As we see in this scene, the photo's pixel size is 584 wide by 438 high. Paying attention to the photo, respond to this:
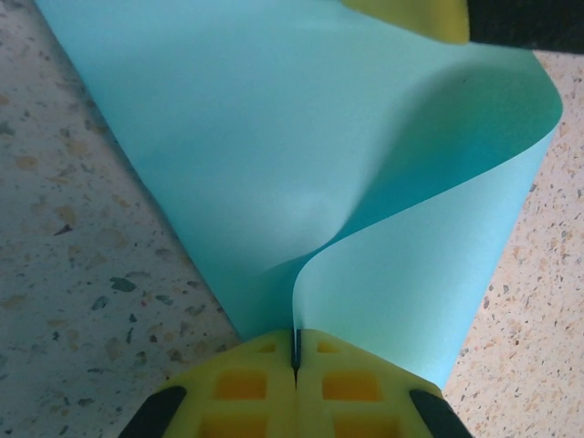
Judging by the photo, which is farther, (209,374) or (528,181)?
(528,181)

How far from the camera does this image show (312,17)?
0.080m

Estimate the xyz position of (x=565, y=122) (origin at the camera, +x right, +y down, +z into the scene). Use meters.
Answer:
(0.094, -0.033, 0.120)

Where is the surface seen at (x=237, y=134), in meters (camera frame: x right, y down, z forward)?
(-0.012, -0.019, 0.079)

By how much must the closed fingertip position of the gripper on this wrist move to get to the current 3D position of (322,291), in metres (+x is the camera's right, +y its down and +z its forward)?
(0.007, -0.015, 0.002)

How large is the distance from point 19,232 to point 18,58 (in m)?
0.031

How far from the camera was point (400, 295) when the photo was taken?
0.343 feet

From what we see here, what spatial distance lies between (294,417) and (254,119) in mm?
59

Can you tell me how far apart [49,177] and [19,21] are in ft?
0.089

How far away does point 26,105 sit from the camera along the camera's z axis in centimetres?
6.4

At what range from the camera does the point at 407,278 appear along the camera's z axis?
105mm

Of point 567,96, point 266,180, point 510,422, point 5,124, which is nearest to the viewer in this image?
point 5,124

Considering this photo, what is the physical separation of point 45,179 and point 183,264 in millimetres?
32

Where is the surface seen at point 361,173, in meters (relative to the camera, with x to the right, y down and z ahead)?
(0.018, -0.012, 0.093)

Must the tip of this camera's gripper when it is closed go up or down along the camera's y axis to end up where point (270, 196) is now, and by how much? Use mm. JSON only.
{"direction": "up", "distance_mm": 39}

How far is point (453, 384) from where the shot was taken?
4.92 inches

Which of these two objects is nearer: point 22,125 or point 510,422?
point 22,125

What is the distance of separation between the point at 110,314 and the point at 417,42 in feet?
0.324

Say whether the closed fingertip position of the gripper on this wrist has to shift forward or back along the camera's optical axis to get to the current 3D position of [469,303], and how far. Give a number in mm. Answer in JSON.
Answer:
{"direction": "forward", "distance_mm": 24}

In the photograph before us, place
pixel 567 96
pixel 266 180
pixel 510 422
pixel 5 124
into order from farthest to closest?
pixel 510 422, pixel 567 96, pixel 266 180, pixel 5 124

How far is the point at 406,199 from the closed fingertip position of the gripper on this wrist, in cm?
5.1

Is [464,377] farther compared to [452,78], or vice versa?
[464,377]

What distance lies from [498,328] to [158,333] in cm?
11.7

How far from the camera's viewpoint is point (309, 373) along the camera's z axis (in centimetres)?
6.8

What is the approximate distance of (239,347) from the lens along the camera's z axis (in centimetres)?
7.9

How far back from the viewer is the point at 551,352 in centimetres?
14.5

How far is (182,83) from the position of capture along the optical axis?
0.072 meters
